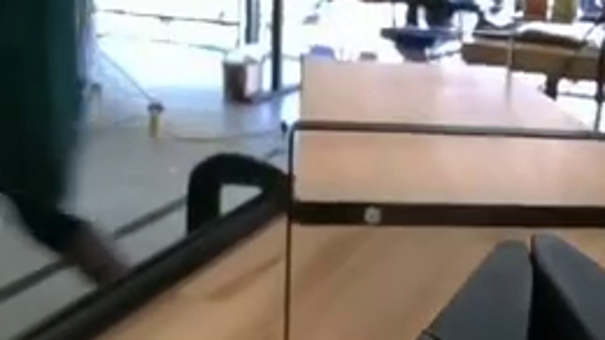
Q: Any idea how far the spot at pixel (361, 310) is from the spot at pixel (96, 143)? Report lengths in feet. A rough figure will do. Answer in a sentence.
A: My estimate is 12 ft.
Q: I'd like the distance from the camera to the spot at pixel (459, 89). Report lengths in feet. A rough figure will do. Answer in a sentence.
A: It's about 2 ft away.
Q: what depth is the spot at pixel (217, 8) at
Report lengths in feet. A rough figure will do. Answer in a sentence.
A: It's 15 ft away.
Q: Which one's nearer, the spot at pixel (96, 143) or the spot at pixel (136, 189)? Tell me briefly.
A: Should be the spot at pixel (136, 189).
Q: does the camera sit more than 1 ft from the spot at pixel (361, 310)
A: yes
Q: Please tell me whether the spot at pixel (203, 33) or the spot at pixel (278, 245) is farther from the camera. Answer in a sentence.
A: The spot at pixel (203, 33) is farther.
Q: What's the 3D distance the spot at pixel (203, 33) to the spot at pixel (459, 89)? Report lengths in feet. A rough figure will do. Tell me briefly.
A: Close to 14 ft.
